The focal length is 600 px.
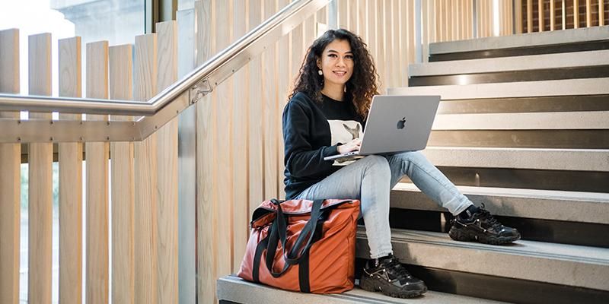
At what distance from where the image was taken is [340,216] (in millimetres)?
1824

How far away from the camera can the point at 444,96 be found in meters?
3.01

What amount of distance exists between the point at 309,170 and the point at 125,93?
63 cm

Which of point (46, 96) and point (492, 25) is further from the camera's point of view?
point (492, 25)

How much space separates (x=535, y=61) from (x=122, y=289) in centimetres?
223

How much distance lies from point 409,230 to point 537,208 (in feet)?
1.51

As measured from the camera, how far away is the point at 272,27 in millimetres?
2219

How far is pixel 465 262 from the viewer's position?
187 cm

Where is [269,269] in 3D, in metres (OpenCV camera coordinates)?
(-0.11, 0.36, 1.87)

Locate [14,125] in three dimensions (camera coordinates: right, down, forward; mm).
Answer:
(-694, -65, 1446)

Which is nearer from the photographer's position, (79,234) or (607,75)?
(79,234)

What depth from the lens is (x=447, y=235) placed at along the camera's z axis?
6.91 ft

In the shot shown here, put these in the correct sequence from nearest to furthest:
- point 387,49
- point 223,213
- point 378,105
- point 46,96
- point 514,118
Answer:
point 46,96
point 378,105
point 223,213
point 514,118
point 387,49

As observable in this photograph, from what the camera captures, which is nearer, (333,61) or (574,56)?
(333,61)

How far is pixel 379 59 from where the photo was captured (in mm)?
3180

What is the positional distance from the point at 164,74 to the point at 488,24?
384 cm

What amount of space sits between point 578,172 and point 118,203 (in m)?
1.62

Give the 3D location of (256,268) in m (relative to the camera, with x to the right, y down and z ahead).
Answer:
(-0.15, 0.37, 1.92)

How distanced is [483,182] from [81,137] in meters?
1.56

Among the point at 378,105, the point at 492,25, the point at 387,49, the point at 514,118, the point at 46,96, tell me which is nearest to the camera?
the point at 46,96

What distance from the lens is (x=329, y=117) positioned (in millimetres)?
2217

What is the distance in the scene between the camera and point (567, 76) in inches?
113

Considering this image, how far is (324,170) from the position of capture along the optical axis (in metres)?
2.01
